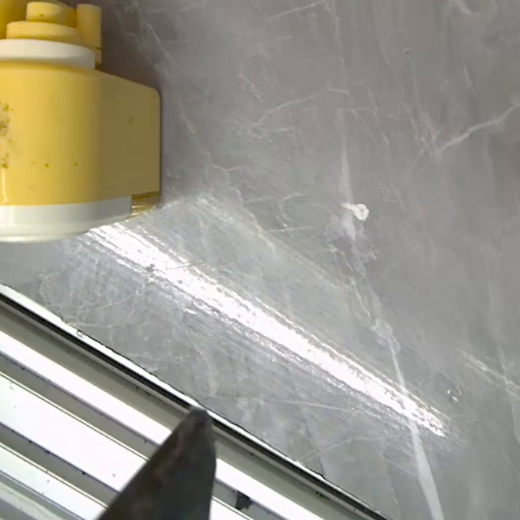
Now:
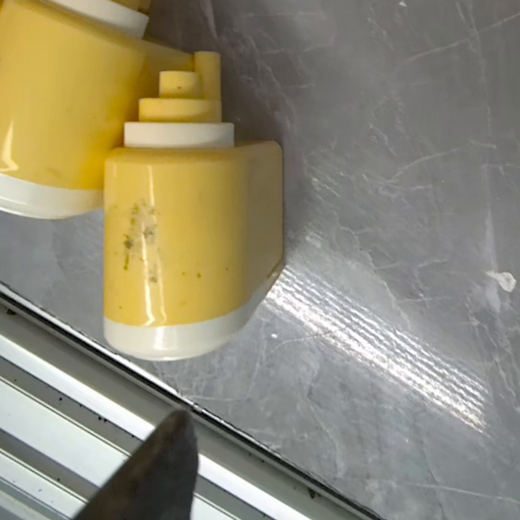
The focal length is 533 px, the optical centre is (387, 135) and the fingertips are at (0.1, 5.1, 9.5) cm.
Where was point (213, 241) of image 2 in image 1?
[64, 139]
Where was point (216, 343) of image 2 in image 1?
[67, 230]
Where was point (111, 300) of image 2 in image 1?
out of view
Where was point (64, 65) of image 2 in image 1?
out of view
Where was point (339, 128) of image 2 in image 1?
[212, 78]
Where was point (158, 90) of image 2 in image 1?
[25, 16]
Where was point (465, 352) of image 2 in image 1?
[324, 277]
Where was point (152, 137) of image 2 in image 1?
[15, 50]
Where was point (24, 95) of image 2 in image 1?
out of view
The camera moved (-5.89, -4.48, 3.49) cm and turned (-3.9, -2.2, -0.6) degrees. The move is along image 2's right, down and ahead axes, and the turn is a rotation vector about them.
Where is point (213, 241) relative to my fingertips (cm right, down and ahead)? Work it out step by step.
Match in image 1: (64, 139)
Lens distortion: small
Corrected for the turn = (64, 139) rotated by (3.9, 2.2, 0.6) degrees = (91, 100)
Disparity in y = 100 - 241 = -141 px
Pixels from centre = 100 - 135 = -35 px
Depth = (focal length * move down - pixels from centre * move ahead) / disparity = (533 * (-4.48) - (-35) * 3.49) / (-141) = (-2387.84 - (-122.15)) / (-141) = -2265.69 / (-141) = 16.1 cm
Right of the camera ≈ -5.3 cm
Down from the camera ≈ 3.0 cm
Offset = (right, down, depth) - fingertips = (-5.3, 3.0, 16.1) - (0.1, 5.1, 9.5) = (-5.4, -2.1, 6.6) cm
Between the fingers? no
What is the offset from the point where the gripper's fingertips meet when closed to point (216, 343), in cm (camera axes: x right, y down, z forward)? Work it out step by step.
Match in image 1: (67, 230)
Lens distortion: small
Corrected for the turn = (67, 230) rotated by (3.9, 2.2, 0.6) degrees = (96, 188)
Disparity in y = 188 - 343 = -155 px
Pixels from centre = 188 - 135 = 53 px
Depth = (focal length * move down - pixels from centre * move ahead) / disparity = (533 * (-4.48) - 53 * 3.49) / (-155) = (-2387.84 - 184.97) / (-155) = -2572.81 / (-155) = 16.6 cm
Right of the camera ≈ -5.3 cm
Down from the camera ≈ 6.0 cm
Offset = (right, down, depth) - fingertips = (-5.3, 6.0, 16.6) - (0.1, 5.1, 9.5) = (-5.4, 0.9, 7.1) cm
Between the fingers? no
